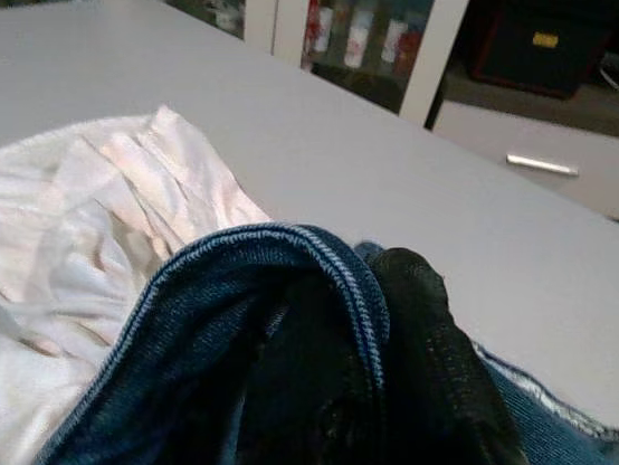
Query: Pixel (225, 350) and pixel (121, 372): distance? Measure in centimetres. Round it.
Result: 2 centimetres
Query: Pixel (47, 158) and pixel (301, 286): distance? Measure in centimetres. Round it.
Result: 36 centimetres
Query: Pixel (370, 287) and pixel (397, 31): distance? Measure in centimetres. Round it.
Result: 97 centimetres
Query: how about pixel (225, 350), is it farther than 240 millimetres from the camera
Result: no
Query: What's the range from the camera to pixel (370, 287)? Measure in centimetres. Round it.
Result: 7 centimetres
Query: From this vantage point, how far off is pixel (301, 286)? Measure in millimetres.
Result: 75 millimetres
